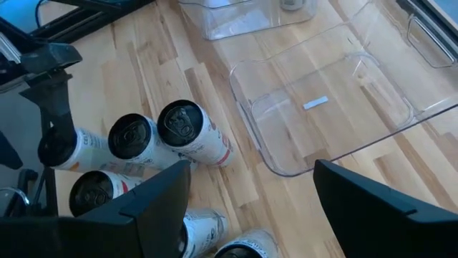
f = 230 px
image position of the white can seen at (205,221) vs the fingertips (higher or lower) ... lower
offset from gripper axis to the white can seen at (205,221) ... left: 4.3 centimeters / down: 14.0 centimeters
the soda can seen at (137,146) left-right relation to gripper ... left
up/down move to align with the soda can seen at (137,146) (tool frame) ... down: 5.3 centimeters
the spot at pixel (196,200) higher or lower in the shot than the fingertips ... lower
